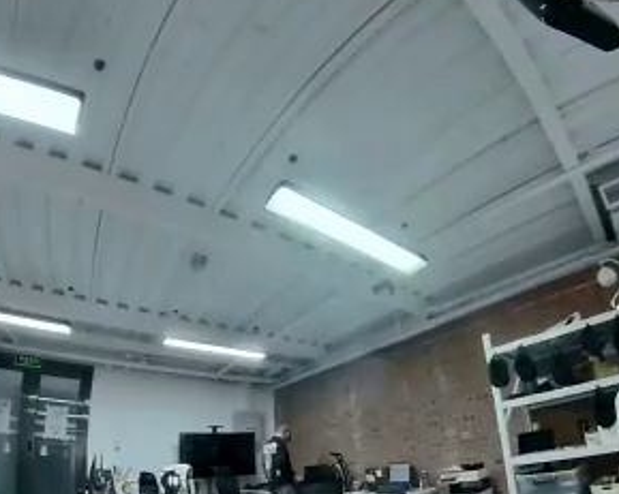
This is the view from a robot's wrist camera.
* **farther one between the spot at pixel (x=605, y=107) and the spot at pixel (x=221, y=199):** the spot at pixel (x=221, y=199)
* **the spot at pixel (x=408, y=172) camera range:** 2.10 meters
* **farther of the spot at pixel (x=292, y=418) and the spot at pixel (x=185, y=334):** the spot at pixel (x=292, y=418)
* **depth to the spot at pixel (x=485, y=462):** 2.17 meters
* **depth to the spot at pixel (x=425, y=210):** 2.38 meters
